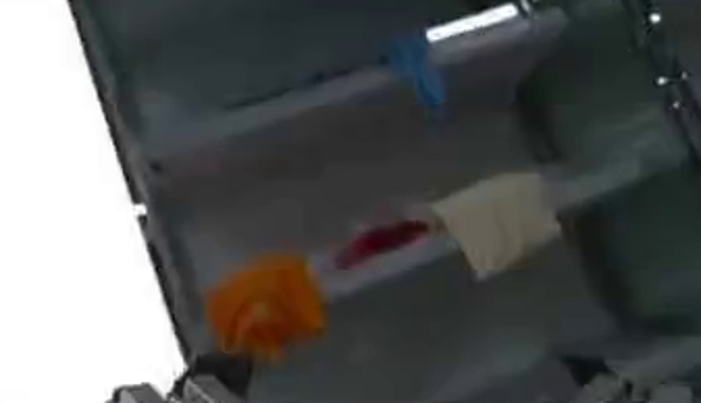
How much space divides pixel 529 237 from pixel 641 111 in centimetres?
33.6

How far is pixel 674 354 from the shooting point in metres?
1.283

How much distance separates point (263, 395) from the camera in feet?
4.816

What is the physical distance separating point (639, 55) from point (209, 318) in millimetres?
901

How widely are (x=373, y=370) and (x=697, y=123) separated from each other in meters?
0.819

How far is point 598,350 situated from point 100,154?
4.148ft

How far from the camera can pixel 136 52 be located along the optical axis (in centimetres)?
161.1

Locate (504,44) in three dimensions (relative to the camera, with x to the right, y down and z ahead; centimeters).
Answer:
(30.7, -31.4, 136.8)

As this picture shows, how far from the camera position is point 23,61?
1745mm

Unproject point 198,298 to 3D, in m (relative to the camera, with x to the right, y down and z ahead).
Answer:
(-0.334, 0.213, 1.514)

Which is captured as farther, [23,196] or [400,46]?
[23,196]

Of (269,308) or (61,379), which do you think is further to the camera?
(61,379)

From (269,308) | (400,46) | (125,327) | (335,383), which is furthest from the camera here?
(125,327)

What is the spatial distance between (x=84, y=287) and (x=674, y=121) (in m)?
1.346

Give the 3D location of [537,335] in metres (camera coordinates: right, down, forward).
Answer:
(0.431, 0.309, 1.585)

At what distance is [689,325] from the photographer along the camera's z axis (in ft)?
4.568

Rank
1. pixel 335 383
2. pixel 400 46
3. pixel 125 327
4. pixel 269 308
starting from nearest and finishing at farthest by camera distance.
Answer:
pixel 269 308 < pixel 400 46 < pixel 335 383 < pixel 125 327

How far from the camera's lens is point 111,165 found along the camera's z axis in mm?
1708

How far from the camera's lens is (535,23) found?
1.387 meters

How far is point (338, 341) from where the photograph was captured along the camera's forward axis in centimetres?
151.1

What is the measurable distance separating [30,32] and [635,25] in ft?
4.754

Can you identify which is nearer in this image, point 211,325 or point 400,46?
point 211,325

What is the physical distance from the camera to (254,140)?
1.316 meters
